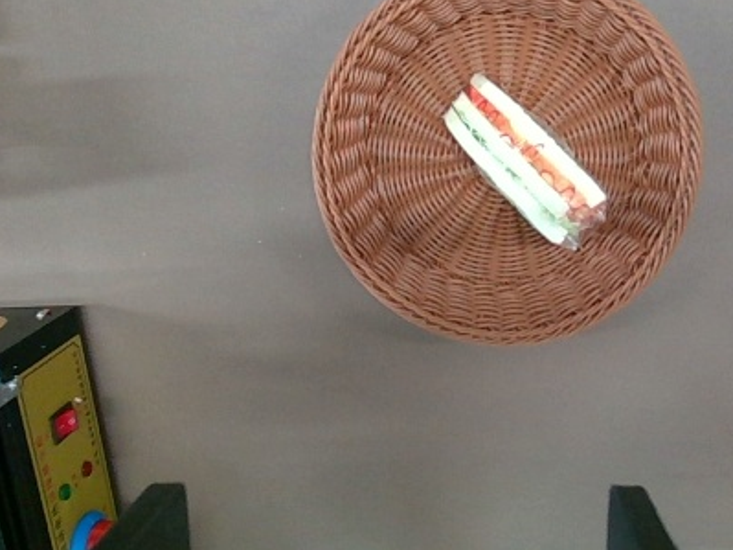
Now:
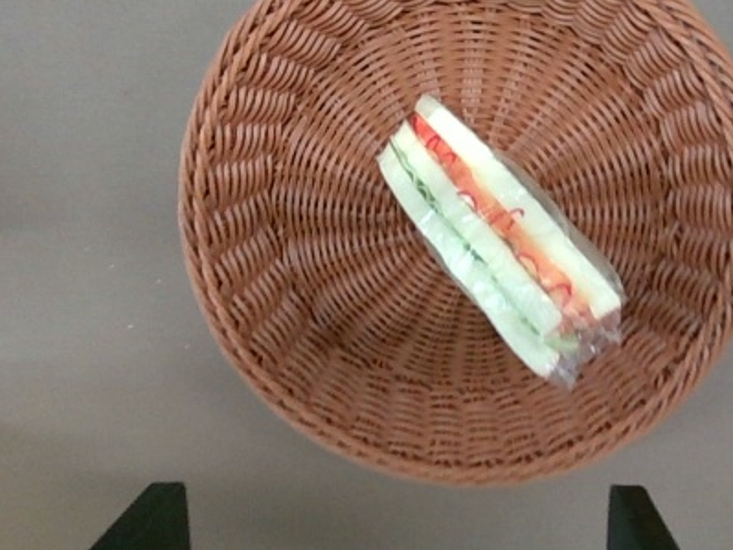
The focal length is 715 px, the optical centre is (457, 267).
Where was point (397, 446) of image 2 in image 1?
[454, 317]
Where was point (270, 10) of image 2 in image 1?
[380, 17]
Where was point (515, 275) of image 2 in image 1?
[539, 184]
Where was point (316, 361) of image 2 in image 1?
[397, 261]
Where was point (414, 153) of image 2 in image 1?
[469, 112]
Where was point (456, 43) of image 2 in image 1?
[496, 39]
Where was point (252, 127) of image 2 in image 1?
[359, 96]
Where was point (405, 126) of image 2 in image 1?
[462, 94]
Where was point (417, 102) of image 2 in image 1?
[471, 78]
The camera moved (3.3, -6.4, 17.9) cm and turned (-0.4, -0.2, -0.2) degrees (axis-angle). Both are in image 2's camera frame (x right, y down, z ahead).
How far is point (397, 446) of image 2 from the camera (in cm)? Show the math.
In image 1: (454, 317)
Lens distortion: small
Without the rotation = (454, 317) rotated by (0.4, 0.2, 0.2) degrees = (456, 312)
Shift in y = 312 − 446 = -134 px
Pixels from centre = 312 − 267 = 45 px
Depth = (focal length × move down − pixels from centre × move ahead) / shift = (715 × (-6.4) − 45 × 17.9) / (-134) = (-4576 − 805.5) / (-134) = -5381.5 / (-134) = 40.2 cm
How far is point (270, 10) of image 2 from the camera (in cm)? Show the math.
In image 1: (380, 17)
Lens distortion: small
Without the rotation = (380, 17) rotated by (0.4, 0.2, 0.2) degrees = (383, 11)
Shift in x = 383 − 270 = 113 px
Pixels from centre = 383 − 457 = -74 px
Depth = (focal length × move right − pixels from centre × move ahead) / shift = (715 × 3.3 − (-74) × 17.9) / 113 = (2359.5 − (-1324.6)) / 113 = 3684.1 / 113 = 32.6 cm
